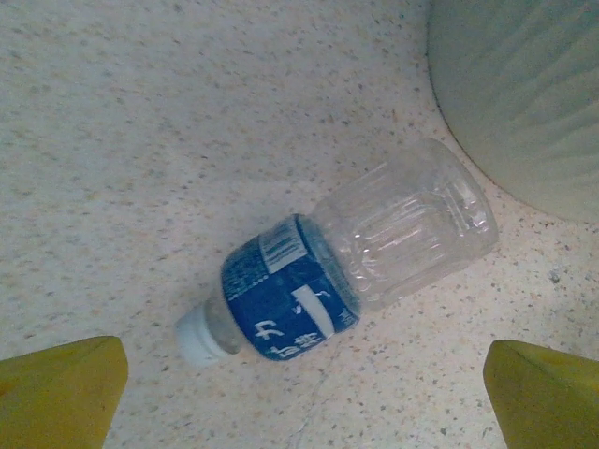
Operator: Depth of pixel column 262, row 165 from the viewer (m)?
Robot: 0.222m
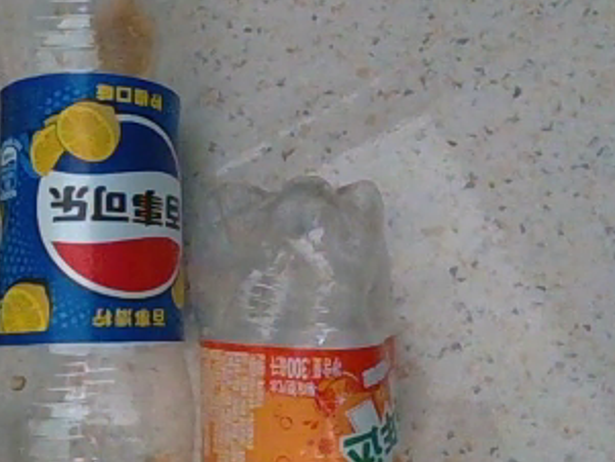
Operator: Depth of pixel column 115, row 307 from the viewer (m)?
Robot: 0.219m
